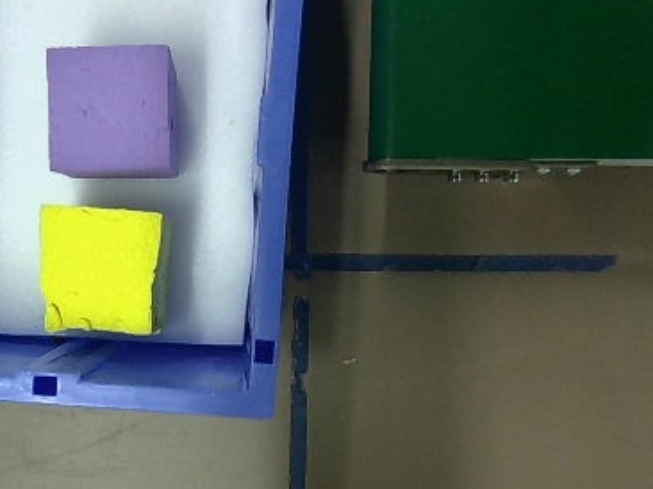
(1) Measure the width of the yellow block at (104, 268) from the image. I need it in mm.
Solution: about 61 mm
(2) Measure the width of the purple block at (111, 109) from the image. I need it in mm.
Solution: about 63 mm
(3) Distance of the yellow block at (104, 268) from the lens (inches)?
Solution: about 16.3 in
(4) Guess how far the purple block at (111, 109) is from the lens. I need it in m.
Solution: about 0.411 m
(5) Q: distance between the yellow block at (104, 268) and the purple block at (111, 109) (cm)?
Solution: about 7.9 cm
